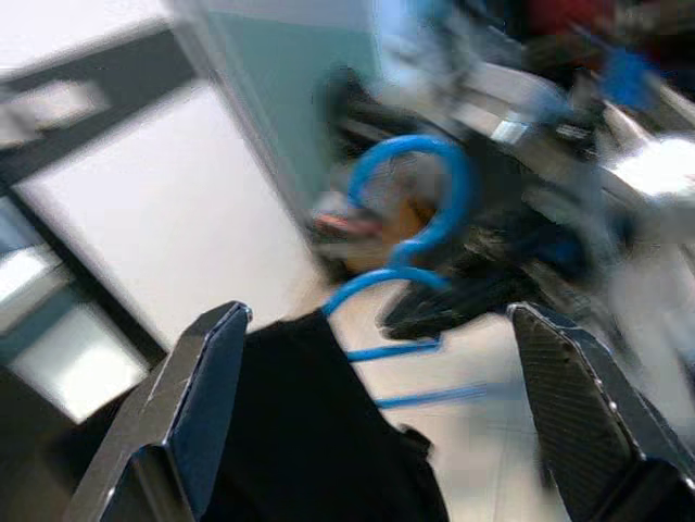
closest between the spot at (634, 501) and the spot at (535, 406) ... spot at (634, 501)
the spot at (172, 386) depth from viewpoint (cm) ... 7.6
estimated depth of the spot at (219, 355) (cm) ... 8.7
